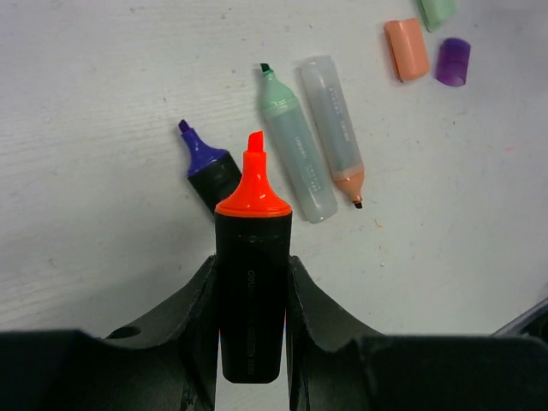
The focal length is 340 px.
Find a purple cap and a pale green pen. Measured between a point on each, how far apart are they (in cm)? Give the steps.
Purple cap: pixel (451, 70), depth ≈ 25.9 cm
Pale green pen: pixel (288, 130), depth ≈ 20.0 cm
Gap in the image plane ≈ 14.4 cm
Depth gap = 25.9 − 20.0 = 5.9 cm
Total distance = √(gap in the image plane² + depth gap²) = √(14.4² + 5.9²) = 15.6 cm
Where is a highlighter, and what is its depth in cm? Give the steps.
Pixel: (253, 217)
Edges: (216, 257), (288, 257)
Size in the image = 288 − 216 = 72 px
Physical size ≈ 2.6 cm
Depth = focal length × physical size / size in the image = 340 × 2.6 / 72 = 12.3 cm
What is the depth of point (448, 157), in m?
0.280
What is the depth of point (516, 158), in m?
0.322
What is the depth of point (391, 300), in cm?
26.1
